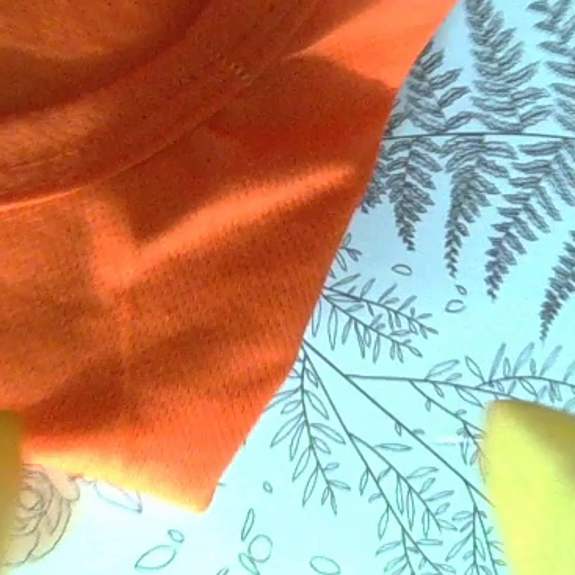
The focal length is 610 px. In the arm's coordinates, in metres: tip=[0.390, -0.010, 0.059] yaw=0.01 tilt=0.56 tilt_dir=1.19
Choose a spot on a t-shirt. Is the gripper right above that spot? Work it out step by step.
T-shirt: pixel (66, 86)
Going straight down, the gripper lands at: (223, 402)
Error right in the image ~ -0.028 m
Error up in the image ~ 0.057 m
Image right, in the arm's axes = (cos(yaw), sin(yaw)) = (cos(0.01), sin(0.01)) = (1.000, 0.010)
Image up, in the arm's axes = (-sin(yaw), cos(yaw)) = (-0.010, 1.000)
Move = error right * image right + error up * image up = -0.028 * (1.000, 0.010) + 0.057 * (-0.010, 1.000) = (-0.029, 0.057) m
Goal = tip + move = (0.390, -0.010) + (-0.029, 0.057) = (0.361, 0.047) m
Distance to move = sqrt((-0.029)**2 + 0.057**2) = 0.064 m
Lined up (within 0.02 m)? 0.064 >= 0.02, so no
